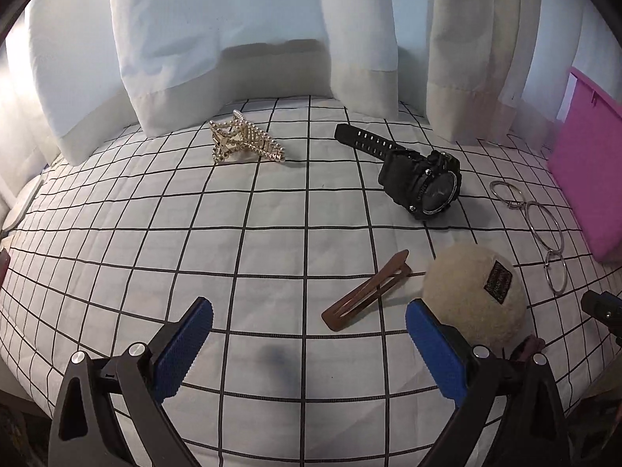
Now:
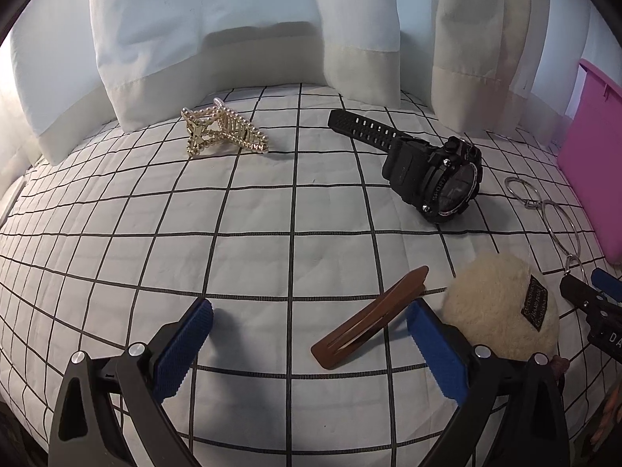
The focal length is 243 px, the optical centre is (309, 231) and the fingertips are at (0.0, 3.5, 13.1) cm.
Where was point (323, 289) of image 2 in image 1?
[331, 270]
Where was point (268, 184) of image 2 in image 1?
[285, 187]
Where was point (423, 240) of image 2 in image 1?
[411, 234]
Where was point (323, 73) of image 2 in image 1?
[330, 87]
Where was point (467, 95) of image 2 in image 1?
[458, 108]
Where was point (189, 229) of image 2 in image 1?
[220, 224]
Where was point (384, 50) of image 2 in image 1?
[384, 70]
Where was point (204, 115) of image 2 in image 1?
[228, 127]
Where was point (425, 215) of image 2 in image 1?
[412, 213]
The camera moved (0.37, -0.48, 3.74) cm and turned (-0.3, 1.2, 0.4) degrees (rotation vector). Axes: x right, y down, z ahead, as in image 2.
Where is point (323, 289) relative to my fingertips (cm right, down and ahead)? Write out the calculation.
Same point in image 1: (331, 270)
Lens distortion: small
With the camera's turn undone = (331, 270) rotated by (0.3, -1.2, -0.4) degrees = (326, 268)
Disparity in y = 268 - 289 = -21 px
Pixels from centre = 268 - 231 = 37 px
Depth = (focal length * move down - pixels from centre * move ahead) / disparity = (243 * (-0.48) - 37 * 3.74) / (-21) = (-116.64 - 138.38) / (-21) = -255.02 / (-21) = 12.1 cm
Right of the camera = (x - centre x) * depth / focal length = (323 - 309) * 12.1 / 243 = 0.7 cm
Down from the camera = (y - centre y) * depth / focal length = (289 - 231) * 12.1 / 243 = 2.9 cm
From the fingertips = (right, down, depth) - fingertips = (0.7, 2.9, 12.1) - (0.0, 3.5, 13.1) = (0.7, -0.6, -1.0) cm
Between the fingers? yes
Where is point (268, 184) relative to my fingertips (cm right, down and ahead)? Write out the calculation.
Same point in image 1: (285, 187)
Lens distortion: small
With the camera's turn undone = (285, 187) rotated by (0.3, -1.2, -0.4) degrees = (280, 186)
Disparity in x = 280 - 268 = 12 px
Pixels from centre = 280 - 309 = -29 px
Depth = (focal length * move right - pixels from centre * move ahead) / disparity = (243 * 0.37 - (-29) * 3.74) / 12 = (89.91 - (-108.46)) / 12 = 198.37 / 12 = 16.5 cm
Right of the camera ≈ -2.9 cm
Down from the camera ≈ -3.3 cm
From the fingertips = (right, down, depth) - fingertips = (-2.9, -3.3, 16.5) - (0.0, 3.5, 13.1) = (-2.9, -6.8, 3.4) cm
Between the fingers? no
